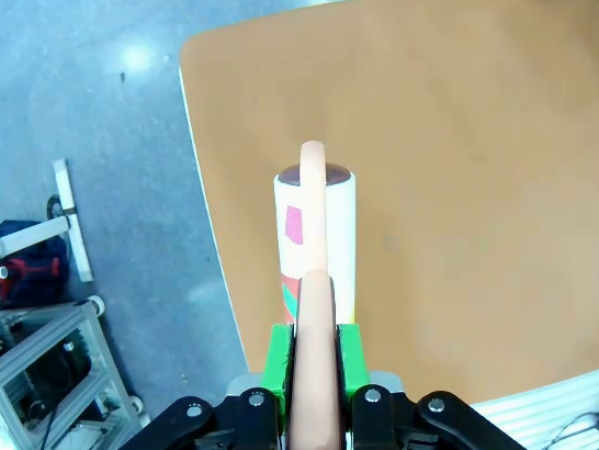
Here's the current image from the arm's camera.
What depth does the camera see the point at (443, 98) at (centimeters)? Tell me briefly.
=> 45.6 cm.
Can you estimate how far the point at (387, 191) is from the point at (443, 98) (centimeters)? Tell me briefly.
=> 13.9 cm
camera to the point at (410, 186) distance pls
In centimeters, please. Tell me briefly.
=> It's 48.2 cm away.
Does the point at (151, 210) or the point at (387, 191) sit farther from the camera? Tell me briefly.
=> The point at (151, 210) is further away.
Say whether the point at (439, 193) sits closer to the lens than the point at (255, 408) does. Return a boolean.
=> False
